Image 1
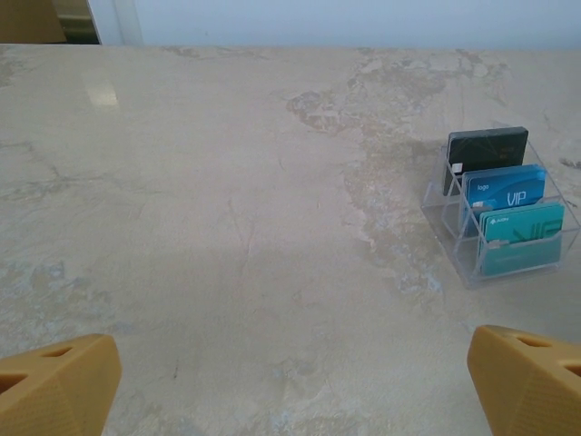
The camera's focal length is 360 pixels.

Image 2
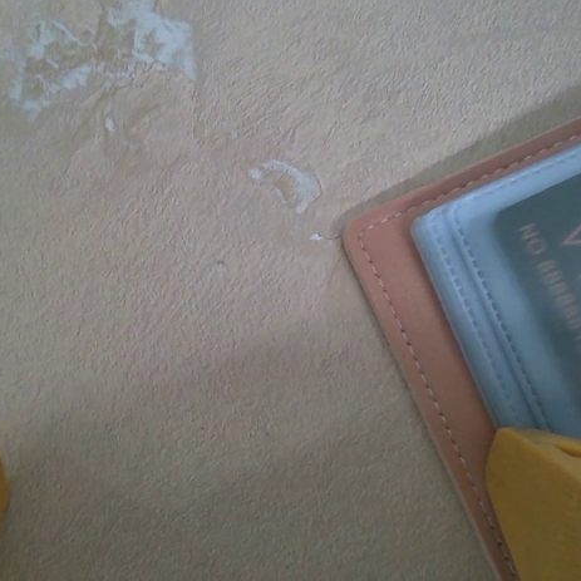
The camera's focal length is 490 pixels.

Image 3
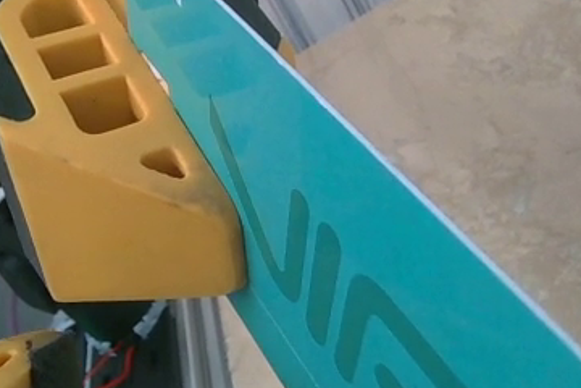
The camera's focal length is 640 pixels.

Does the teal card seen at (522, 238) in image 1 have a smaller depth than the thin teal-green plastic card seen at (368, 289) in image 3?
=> no
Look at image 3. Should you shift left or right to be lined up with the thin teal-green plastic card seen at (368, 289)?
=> right
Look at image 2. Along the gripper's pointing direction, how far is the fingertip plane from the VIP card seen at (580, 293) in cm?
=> 1.0
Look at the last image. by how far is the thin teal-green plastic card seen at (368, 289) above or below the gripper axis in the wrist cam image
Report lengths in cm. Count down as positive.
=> -2.9
